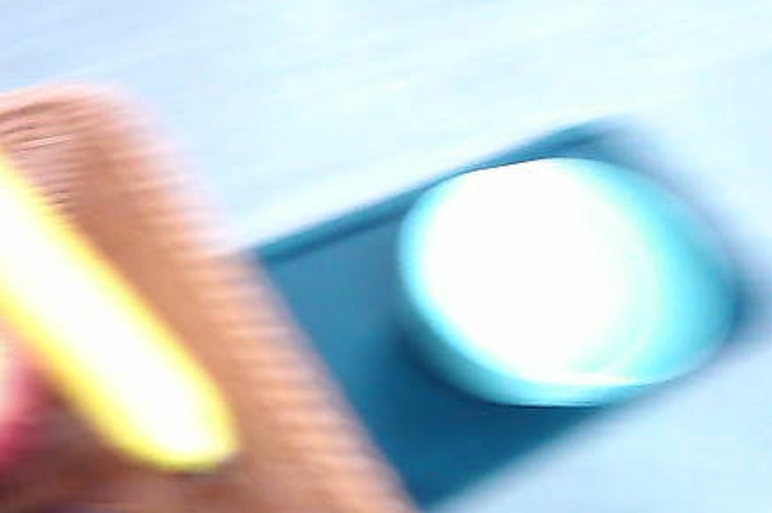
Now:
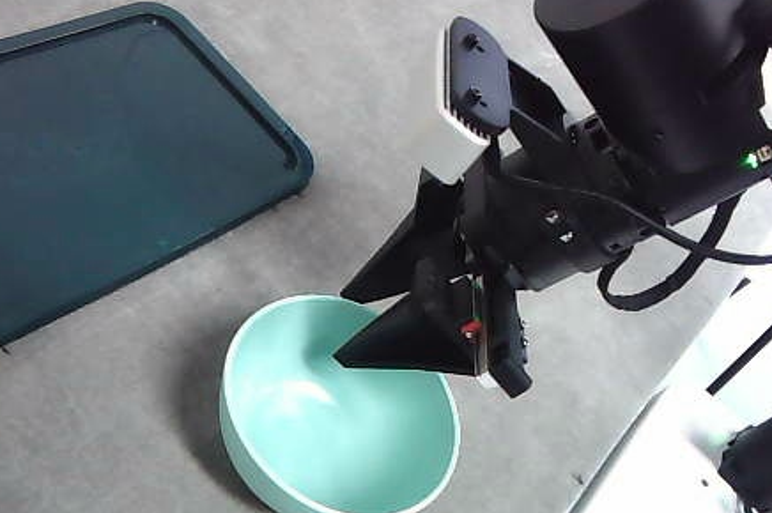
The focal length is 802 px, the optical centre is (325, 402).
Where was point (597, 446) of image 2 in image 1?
out of view
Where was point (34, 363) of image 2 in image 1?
out of view
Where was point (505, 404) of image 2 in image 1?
out of view
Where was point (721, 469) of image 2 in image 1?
out of view
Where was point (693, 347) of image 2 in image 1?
out of view
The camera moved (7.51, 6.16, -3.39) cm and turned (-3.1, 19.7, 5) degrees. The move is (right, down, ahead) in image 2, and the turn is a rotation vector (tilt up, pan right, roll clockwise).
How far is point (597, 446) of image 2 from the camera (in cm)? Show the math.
In image 1: out of view, so can't triangulate
Estimated depth ≈ 51.3 cm
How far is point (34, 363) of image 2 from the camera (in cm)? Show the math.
In image 1: out of view, so can't triangulate
Estimated depth ≈ 38.5 cm
